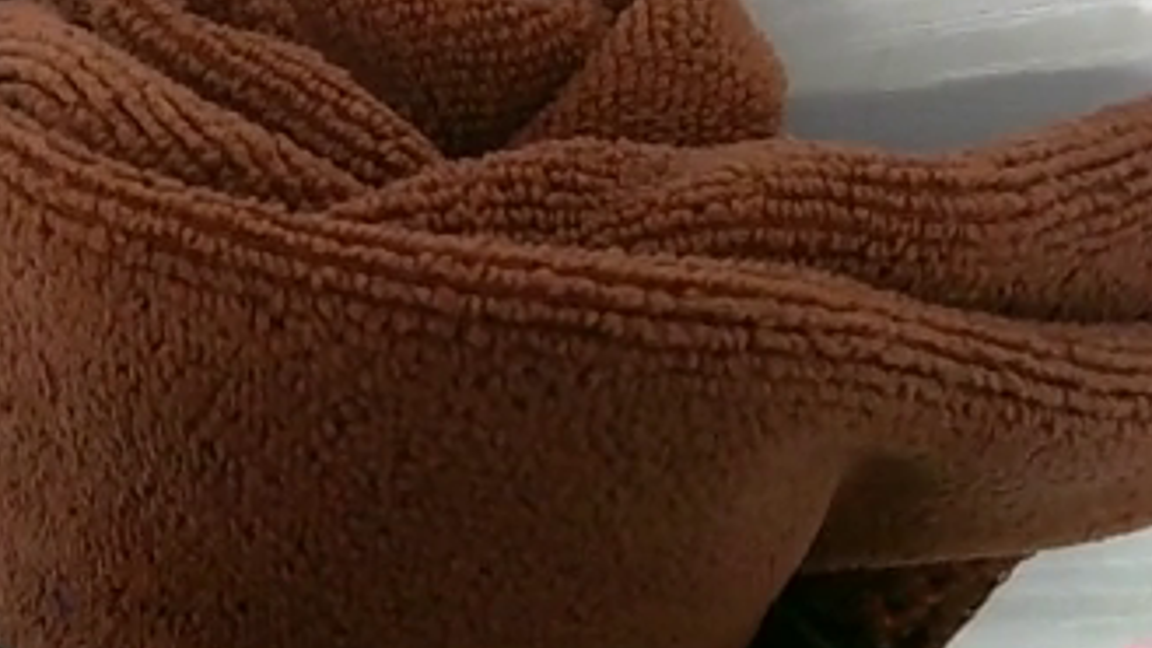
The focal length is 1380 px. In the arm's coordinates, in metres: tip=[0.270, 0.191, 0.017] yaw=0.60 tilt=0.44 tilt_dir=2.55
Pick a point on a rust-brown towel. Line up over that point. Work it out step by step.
Rust-brown towel: at (400, 348)
Spot straight below the gripper: (396, 608)
Error right in the image ≈ 0.008 m
Error up in the image ≈ 0.048 m
Image right, in the arm's axes = (cos(yaw), sin(yaw)) = (cos(0.60), sin(0.60)) = (0.825, 0.565)
Image up, in the arm's axes = (-sin(yaw), cos(yaw)) = (-0.565, 0.825)
Move = error right × image right + error up × image up = 0.008 × (0.825, 0.565) + 0.048 × (-0.565, 0.825) = (-0.021, 0.044) m
Goal = tip + move = (0.270, 0.191) + (-0.021, 0.044) = (0.249, 0.235) m
Length of the move = √((-0.021)² + 0.044²) = 0.049 m
Lined up already (within 0.02 m)? 0.049 ≥ 0.02, so no
